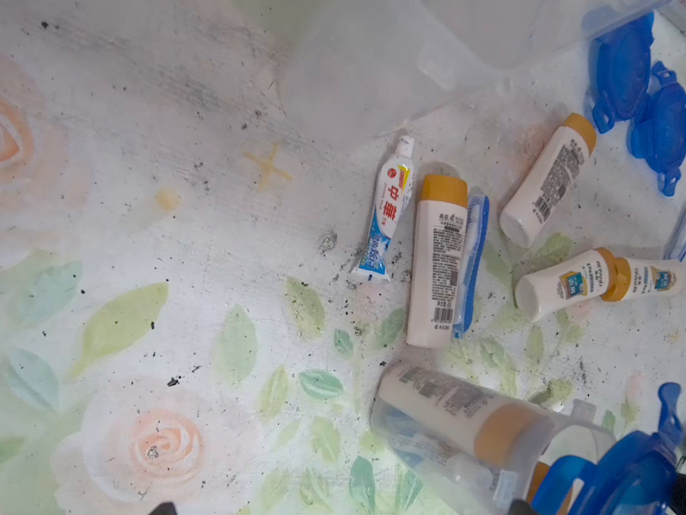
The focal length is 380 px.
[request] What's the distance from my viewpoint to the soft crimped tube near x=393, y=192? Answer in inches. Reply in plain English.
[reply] From where the picture was taken, the soft crimped tube near x=393, y=192 is about 10.4 inches away.
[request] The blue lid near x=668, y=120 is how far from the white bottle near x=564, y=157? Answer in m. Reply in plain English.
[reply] Taking depth into account, the white bottle near x=564, y=157 and the blue lid near x=668, y=120 are 0.190 meters apart.
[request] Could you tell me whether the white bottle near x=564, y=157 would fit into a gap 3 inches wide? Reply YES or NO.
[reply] YES
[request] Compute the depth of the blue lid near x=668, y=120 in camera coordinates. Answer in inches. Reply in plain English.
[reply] Along the camera's viewing axis, the blue lid near x=668, y=120 is 15.6 inches out.
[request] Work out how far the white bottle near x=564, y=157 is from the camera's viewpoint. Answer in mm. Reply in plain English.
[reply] The white bottle near x=564, y=157 sits 316 millimeters from the camera.
